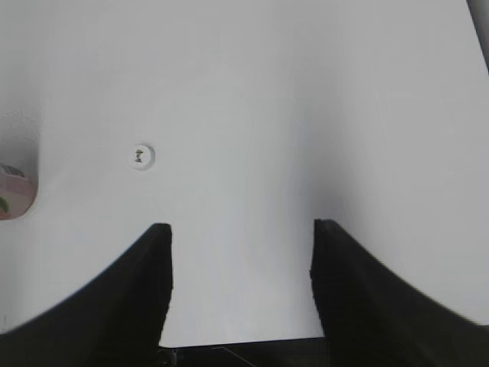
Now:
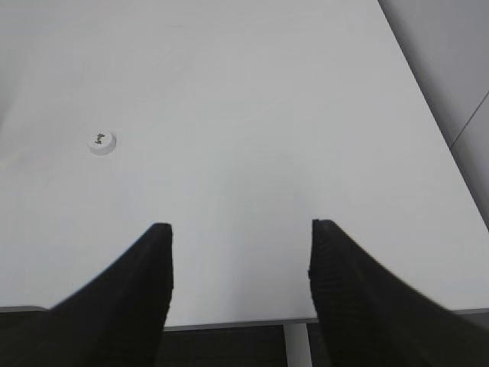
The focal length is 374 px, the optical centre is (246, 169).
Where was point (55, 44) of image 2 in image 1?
[67, 26]
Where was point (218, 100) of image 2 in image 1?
[253, 92]
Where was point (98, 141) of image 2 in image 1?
[138, 159]
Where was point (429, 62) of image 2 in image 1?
out of view
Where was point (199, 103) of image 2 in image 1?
[233, 98]
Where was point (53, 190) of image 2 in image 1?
[108, 216]
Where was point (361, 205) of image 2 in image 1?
[409, 219]
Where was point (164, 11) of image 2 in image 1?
out of view
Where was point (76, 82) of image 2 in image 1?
[101, 80]
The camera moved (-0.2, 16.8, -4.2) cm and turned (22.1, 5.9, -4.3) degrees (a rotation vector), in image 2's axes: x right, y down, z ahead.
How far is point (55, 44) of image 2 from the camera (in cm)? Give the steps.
Same point in image 1: (67, 26)
Lens distortion: small
With the camera's turn undone = (67, 26) rotated by (-22.1, -5.9, 4.3) degrees = (39, 159)
Disparity in y = 159 - 44 = 115 px
Pixels from centre = 159 - 169 = -10 px
Depth = (focal length * move down - pixels from centre * move ahead) / disparity = (374 * 16.8 - (-10) * (-4.2)) / 115 = (6283.2 - 42) / 115 = 6241.2 / 115 = 54.3 cm
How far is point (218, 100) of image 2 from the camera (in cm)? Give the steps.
Same point in image 1: (253, 92)
Lens distortion: small
With the camera's turn undone = (253, 92) rotated by (-22.1, -5.9, 4.3) degrees = (214, 237)
Disparity in y = 237 - 100 = 137 px
Pixels from centre = 237 - 169 = 68 px
Depth = (focal length * move down - pixels from centre * move ahead) / disparity = (374 * 16.8 - 68 * (-4.2)) / 137 = (6283.2 - (-285.6)) / 137 = 6568.8 / 137 = 47.9 cm
